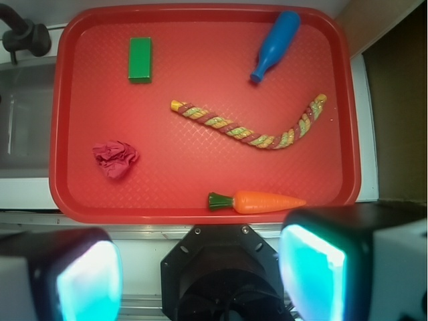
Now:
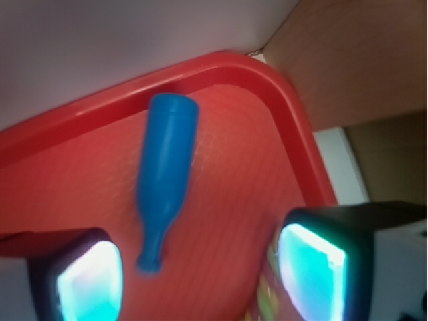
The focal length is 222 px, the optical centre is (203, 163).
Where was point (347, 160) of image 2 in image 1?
[366, 92]
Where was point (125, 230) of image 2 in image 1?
[248, 72]
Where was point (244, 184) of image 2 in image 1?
[310, 75]
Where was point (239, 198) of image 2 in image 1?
[305, 81]
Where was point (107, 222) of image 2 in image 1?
[241, 66]
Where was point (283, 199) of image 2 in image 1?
[327, 90]
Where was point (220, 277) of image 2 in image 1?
[284, 113]
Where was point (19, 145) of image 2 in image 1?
[216, 20]
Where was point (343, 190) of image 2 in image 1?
[360, 106]
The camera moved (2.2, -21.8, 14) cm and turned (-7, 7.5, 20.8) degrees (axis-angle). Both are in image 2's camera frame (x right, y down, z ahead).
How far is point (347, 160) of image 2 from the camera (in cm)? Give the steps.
Same point in image 1: (366, 92)
Lens distortion: too large to triangulate
Depth ≈ 18.3 cm
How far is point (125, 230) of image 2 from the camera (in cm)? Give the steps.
Same point in image 1: (248, 72)
Lens distortion: small
Without the rotation = (248, 72) rotated by (7, -7.5, -20.8) degrees = (179, 34)
Parallax in y = 34 - 230 = -196 px
Pixels from centre = 34 - 163 = -129 px
Depth = (focal length * move down - pixels from centre * move ahead) / parallax = (222 * (-21.8) - (-129) * 14) / (-196) = (-4839.6 - (-1806)) / (-196) = -3033.6 / (-196) = 15.5 cm
